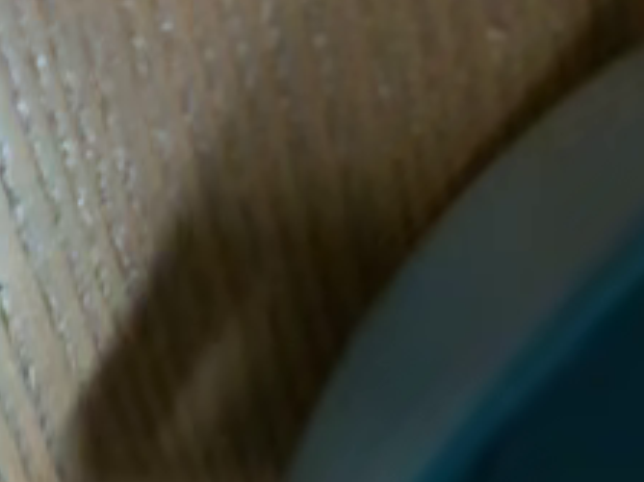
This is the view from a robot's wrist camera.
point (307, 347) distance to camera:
113 millimetres
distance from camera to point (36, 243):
105 millimetres
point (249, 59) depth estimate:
104 millimetres
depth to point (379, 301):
112 millimetres
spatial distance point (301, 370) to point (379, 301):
13 millimetres
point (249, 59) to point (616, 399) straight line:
57 millimetres
